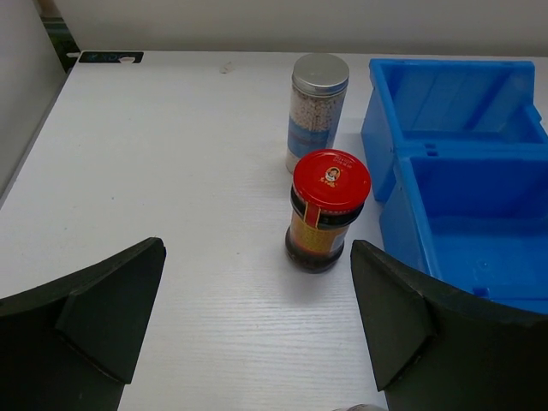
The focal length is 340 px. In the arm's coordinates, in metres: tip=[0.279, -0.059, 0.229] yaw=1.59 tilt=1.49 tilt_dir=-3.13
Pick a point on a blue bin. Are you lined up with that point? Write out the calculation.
Blue bin: pixel (431, 106)
Spot straight below the gripper: (253, 353)
Offset right in the image ≈ 0.237 m
Offset up in the image ≈ 0.311 m
Image right, in the arm's axes = (cos(yaw), sin(yaw)) = (cos(1.59), sin(1.59)) = (-0.019, 1.000)
Image up, in the arm's axes = (-sin(yaw), cos(yaw)) = (-1.000, -0.019)
Move = offset right * image right + offset up * image up = 0.237 * (-0.019, 1.000) + 0.311 * (-1.000, -0.019) = (-0.316, 0.231) m
New position = tip + move = (0.279, -0.059) + (-0.316, 0.231) = (-0.037, 0.172) m
Length of the move = sqrt((-0.316)^2 + 0.231^2) = 0.391 m
Lined up (within 0.02 m)? 0.391 >= 0.02, so no
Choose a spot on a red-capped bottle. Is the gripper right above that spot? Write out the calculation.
Red-capped bottle: pixel (331, 180)
Spot straight below the gripper: (253, 353)
Offset right in the image ≈ 0.062 m
Offset up in the image ≈ 0.110 m
Image right, in the arm's axes = (cos(yaw), sin(yaw)) = (cos(1.59), sin(1.59)) = (-0.019, 1.000)
Image up, in the arm's axes = (-sin(yaw), cos(yaw)) = (-1.000, -0.019)
Move = offset right * image right + offset up * image up = 0.062 * (-0.019, 1.000) + 0.110 * (-1.000, -0.019) = (-0.111, 0.060) m
New position = tip + move = (0.279, -0.059) + (-0.111, 0.060) = (0.168, 0.001) m
Length of the move = sqrt((-0.111)^2 + 0.060^2) = 0.126 m
Lined up (within 0.02 m)? 0.126 >= 0.02, so no
